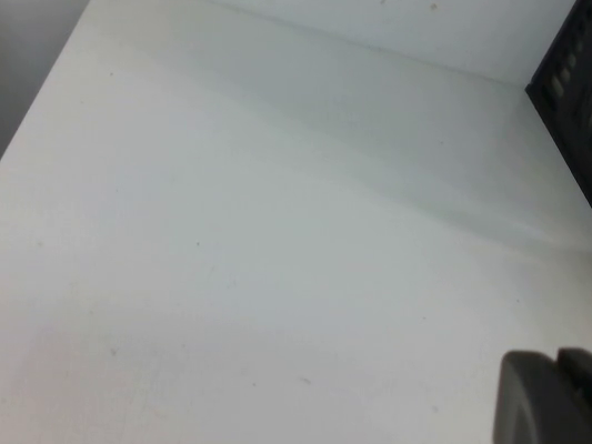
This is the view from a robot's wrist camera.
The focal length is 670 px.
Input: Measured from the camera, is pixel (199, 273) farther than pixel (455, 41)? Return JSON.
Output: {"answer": false}
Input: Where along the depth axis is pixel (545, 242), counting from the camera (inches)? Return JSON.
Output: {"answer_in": 17.4}
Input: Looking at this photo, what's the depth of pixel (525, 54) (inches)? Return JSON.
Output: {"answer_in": 23.9}
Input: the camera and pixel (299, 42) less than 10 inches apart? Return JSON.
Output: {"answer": false}
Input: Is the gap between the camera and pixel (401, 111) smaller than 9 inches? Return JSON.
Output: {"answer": false}
